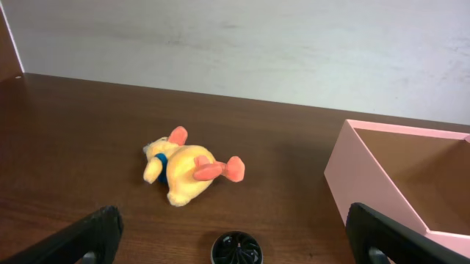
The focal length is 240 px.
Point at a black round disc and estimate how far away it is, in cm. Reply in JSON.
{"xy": [236, 246], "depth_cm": 24.2}
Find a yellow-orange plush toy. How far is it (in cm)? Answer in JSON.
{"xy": [183, 165], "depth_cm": 29.5}
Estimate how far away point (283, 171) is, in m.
0.386
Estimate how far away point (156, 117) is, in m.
0.491
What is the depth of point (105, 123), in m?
0.452
